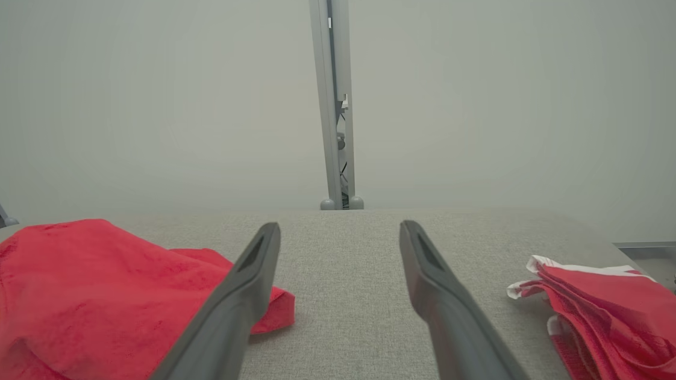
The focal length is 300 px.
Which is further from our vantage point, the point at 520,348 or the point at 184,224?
the point at 184,224

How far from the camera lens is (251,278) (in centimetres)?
7.8

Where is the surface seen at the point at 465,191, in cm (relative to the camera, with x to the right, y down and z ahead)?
(32.6, 0.4, 76.7)

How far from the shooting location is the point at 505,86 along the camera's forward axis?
65.1 cm

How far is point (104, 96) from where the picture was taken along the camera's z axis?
0.690 m

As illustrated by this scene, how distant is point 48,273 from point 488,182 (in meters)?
0.815

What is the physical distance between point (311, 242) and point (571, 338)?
0.282 metres

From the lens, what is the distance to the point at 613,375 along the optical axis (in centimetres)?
17.1

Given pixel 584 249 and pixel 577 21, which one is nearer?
pixel 584 249

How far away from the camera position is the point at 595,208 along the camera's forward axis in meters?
0.763

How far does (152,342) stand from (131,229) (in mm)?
324

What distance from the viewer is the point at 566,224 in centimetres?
42.6

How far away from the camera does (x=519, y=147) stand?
70.7cm

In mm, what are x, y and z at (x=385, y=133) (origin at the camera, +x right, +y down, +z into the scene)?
(110, -132, 714)

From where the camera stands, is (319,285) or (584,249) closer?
(319,285)

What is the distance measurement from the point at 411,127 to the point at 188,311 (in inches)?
23.85

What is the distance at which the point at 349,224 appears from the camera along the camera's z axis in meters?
0.441

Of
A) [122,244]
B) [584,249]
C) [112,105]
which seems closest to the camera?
[122,244]

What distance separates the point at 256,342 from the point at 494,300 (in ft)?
0.746

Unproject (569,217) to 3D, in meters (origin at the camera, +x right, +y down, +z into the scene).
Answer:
(0.352, 0.042, 0.446)

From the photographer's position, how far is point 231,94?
684 mm

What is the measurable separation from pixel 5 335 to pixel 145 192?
663mm

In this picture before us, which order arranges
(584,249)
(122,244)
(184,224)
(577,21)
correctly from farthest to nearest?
(577,21) > (184,224) > (584,249) > (122,244)
